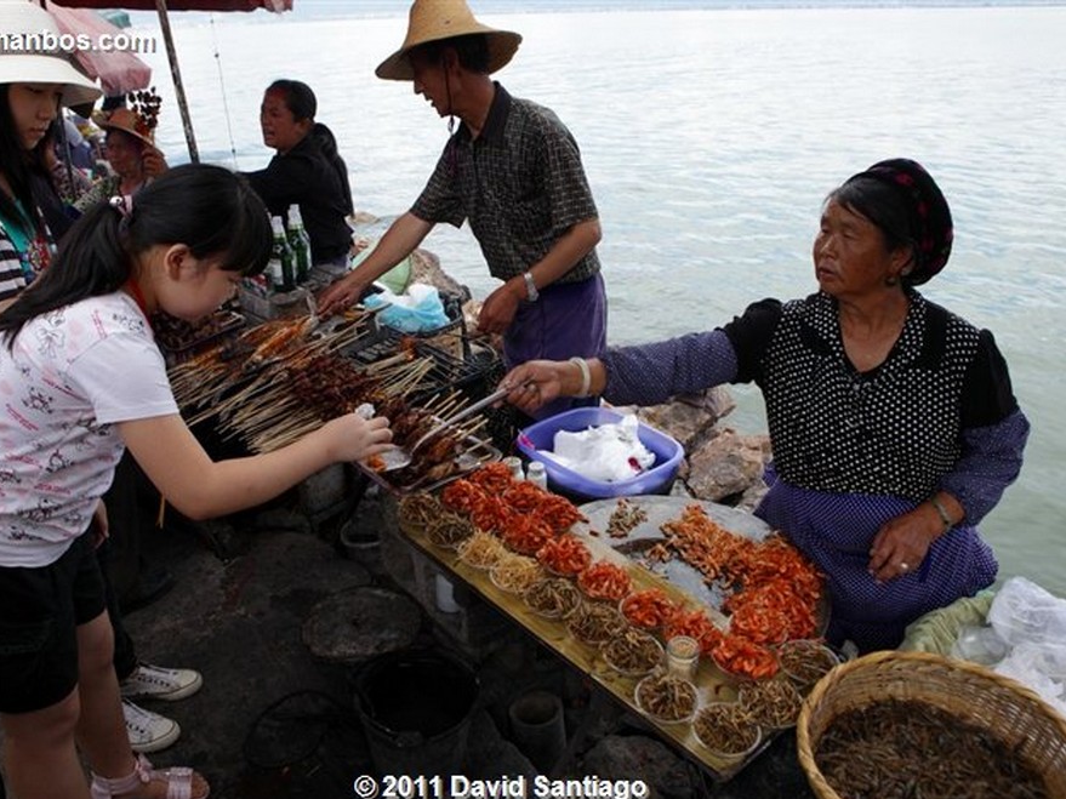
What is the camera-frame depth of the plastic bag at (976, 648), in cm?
299.0
